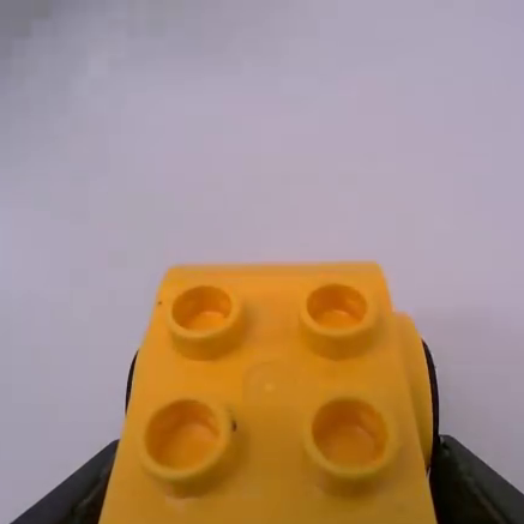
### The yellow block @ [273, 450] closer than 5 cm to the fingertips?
Yes

